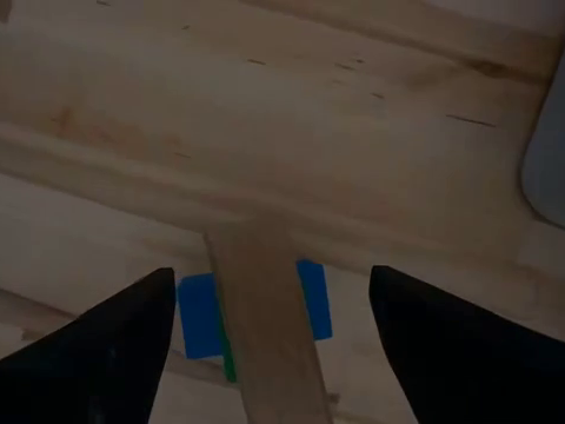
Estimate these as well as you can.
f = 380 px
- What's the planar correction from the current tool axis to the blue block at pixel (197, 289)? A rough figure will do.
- left by 3 centimeters, then down by 3 centimeters
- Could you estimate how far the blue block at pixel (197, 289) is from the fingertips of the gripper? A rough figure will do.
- 6 centimeters
